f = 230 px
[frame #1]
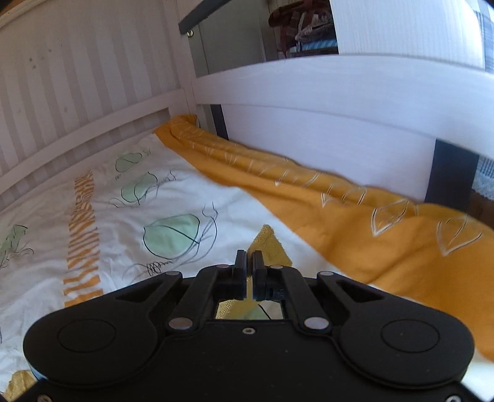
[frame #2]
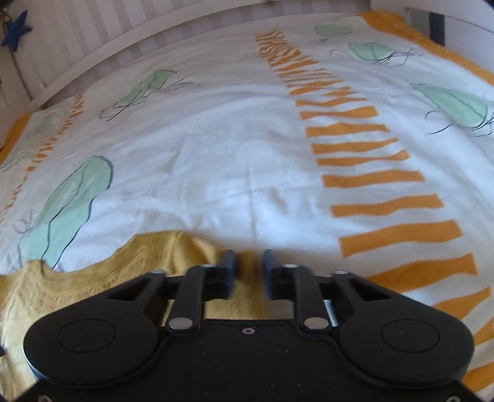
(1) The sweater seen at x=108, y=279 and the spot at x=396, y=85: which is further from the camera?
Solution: Between the sweater seen at x=108, y=279 and the spot at x=396, y=85, the object deeper in the scene is the spot at x=396, y=85.
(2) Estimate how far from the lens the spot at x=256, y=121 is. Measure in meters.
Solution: Measured from the camera, the spot at x=256, y=121 is 0.261 m away.
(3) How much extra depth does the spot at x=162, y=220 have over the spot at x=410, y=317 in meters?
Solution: Seen from the camera, the spot at x=162, y=220 lies further off than the spot at x=410, y=317 by about 0.145 m.
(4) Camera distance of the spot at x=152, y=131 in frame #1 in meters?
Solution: The spot at x=152, y=131 in frame #1 appears at a camera distance of 0.923 m.
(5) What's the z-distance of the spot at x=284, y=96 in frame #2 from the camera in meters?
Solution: The spot at x=284, y=96 in frame #2 appears at a camera distance of 0.292 m.
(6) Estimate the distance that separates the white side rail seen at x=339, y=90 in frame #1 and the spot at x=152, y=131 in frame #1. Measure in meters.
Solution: A straight line from the white side rail seen at x=339, y=90 in frame #1 to the spot at x=152, y=131 in frame #1 would be 0.834 m long.
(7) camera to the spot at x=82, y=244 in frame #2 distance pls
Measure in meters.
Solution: The camera is separated from the spot at x=82, y=244 in frame #2 by 0.204 m.
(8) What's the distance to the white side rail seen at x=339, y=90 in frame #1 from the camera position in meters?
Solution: From where the picture was taken, the white side rail seen at x=339, y=90 in frame #1 is about 0.341 m away.
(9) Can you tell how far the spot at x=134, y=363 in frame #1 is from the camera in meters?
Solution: From where the picture was taken, the spot at x=134, y=363 in frame #1 is about 0.038 m away.
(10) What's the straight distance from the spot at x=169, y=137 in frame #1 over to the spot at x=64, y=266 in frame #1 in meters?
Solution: The Euclidean distance from the spot at x=169, y=137 in frame #1 to the spot at x=64, y=266 in frame #1 measures 0.596 m.
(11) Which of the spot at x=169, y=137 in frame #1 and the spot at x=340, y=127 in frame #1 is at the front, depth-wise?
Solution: Of the two, the spot at x=169, y=137 in frame #1 and the spot at x=340, y=127 in frame #1, the one nearest the camera is the spot at x=340, y=127 in frame #1.
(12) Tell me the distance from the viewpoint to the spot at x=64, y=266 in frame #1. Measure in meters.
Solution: Measured from the camera, the spot at x=64, y=266 in frame #1 is 0.383 m away.
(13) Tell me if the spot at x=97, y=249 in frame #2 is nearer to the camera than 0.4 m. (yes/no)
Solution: yes
